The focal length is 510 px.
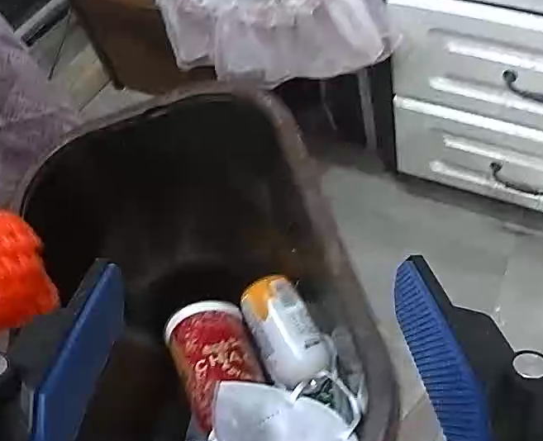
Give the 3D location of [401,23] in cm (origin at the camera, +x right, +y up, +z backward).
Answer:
(16.9, 24.8, -60.1)

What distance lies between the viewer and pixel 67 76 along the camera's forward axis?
4.453ft

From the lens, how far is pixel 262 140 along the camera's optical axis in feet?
1.180

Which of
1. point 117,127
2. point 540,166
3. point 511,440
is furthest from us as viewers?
point 540,166

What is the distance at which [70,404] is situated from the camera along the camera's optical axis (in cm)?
8.5

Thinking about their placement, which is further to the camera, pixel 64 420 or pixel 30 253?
pixel 30 253

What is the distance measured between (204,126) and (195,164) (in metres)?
0.041

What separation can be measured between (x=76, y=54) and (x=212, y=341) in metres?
1.249

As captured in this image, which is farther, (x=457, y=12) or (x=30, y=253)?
(x=457, y=12)

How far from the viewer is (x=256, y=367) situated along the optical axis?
1.559 ft

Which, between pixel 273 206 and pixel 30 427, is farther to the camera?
pixel 273 206

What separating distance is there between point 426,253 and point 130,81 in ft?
2.660

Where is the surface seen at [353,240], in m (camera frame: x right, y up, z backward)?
(0.144, -0.038, -0.896)

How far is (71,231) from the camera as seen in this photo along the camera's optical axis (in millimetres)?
392

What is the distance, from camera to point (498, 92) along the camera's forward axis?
2.000 ft

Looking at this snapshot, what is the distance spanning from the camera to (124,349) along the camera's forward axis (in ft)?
1.534

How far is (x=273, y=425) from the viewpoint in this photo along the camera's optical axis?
36.3cm

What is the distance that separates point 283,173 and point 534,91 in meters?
0.424

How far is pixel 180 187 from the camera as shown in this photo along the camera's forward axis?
0.425 meters

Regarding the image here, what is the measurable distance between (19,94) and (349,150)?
735 millimetres

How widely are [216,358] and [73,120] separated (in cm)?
25.0

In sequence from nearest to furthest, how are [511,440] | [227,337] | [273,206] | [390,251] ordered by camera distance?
[511,440]
[273,206]
[227,337]
[390,251]

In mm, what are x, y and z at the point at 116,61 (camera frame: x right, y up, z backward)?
(-374, 376, -1141)
